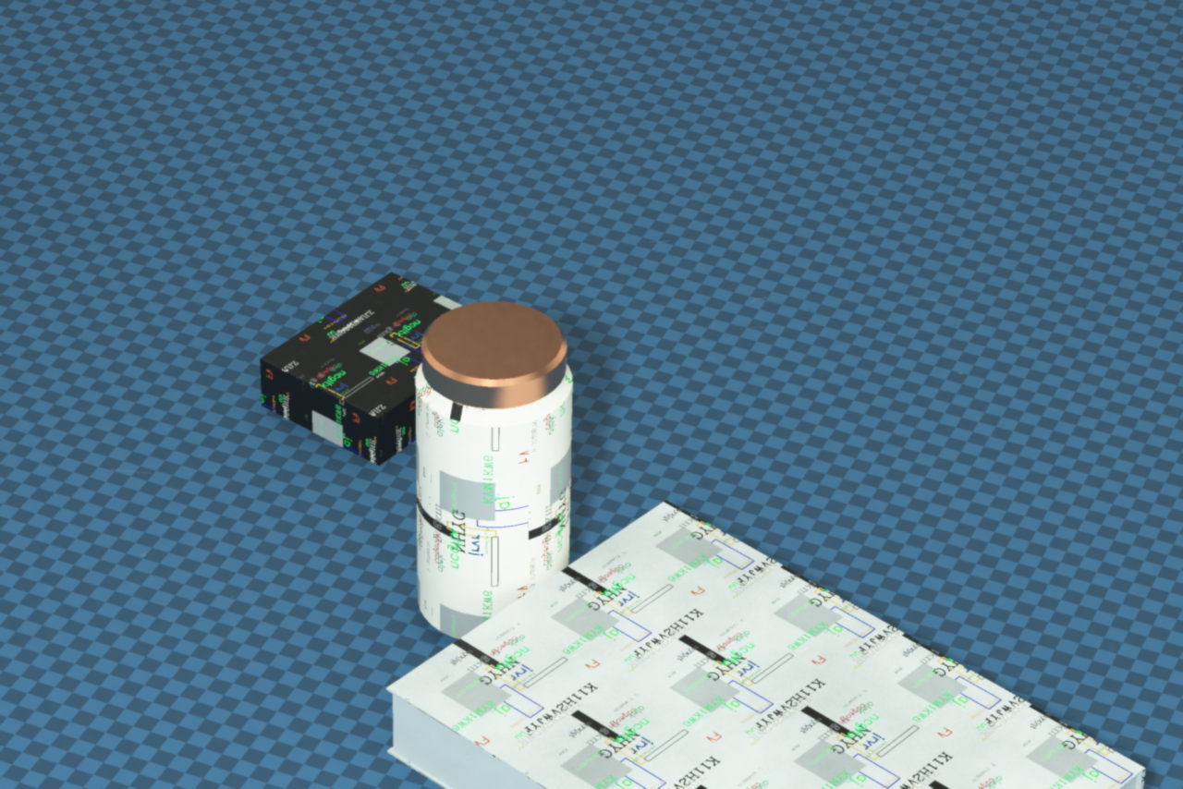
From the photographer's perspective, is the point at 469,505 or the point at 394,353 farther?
the point at 394,353

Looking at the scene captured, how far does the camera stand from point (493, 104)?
201.7 centimetres

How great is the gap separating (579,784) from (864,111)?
0.570 meters

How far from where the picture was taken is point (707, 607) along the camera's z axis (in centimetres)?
164.2

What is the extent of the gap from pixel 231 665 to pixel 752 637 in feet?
0.715

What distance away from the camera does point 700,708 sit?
5.218ft

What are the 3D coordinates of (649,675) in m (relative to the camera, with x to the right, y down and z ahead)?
(0.023, 0.113, 1.606)

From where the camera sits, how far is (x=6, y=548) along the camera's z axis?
1.720 meters

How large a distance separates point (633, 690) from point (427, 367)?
154 millimetres

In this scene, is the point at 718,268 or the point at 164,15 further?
the point at 164,15

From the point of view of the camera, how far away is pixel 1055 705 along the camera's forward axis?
5.409ft

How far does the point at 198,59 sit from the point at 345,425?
1.128 feet

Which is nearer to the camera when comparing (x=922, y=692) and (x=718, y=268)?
(x=922, y=692)

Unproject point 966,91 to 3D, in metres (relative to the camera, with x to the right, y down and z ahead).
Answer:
(0.191, -0.154, 2.036)

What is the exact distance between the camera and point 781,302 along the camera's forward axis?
1880 millimetres

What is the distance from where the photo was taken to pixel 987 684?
160.6cm

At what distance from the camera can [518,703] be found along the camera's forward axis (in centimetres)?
159.1
